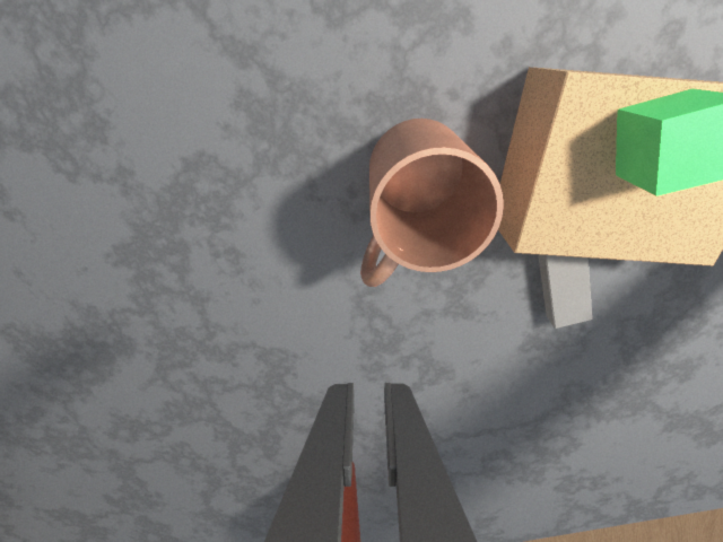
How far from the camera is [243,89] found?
25.2cm

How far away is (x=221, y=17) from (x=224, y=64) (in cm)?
2.5

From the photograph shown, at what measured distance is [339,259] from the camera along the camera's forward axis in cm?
31.1

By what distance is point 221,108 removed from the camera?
0.258 metres

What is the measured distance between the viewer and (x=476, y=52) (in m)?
0.241

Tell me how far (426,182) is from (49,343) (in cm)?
35.9

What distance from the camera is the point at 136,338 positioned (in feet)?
1.157

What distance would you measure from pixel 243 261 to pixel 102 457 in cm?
31.1

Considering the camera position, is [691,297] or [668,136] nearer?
[668,136]

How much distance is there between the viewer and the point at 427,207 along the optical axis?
28.5 cm

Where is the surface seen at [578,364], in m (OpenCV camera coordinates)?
(0.198, 0.085, 0.362)

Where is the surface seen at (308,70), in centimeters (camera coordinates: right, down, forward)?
(-3.3, -12.4, 24.6)

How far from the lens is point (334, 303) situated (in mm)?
332

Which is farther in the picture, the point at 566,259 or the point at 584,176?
the point at 566,259

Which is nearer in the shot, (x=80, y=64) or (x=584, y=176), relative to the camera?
(x=584, y=176)

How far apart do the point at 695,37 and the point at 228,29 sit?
0.909 feet

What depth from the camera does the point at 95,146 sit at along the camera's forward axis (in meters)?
0.270

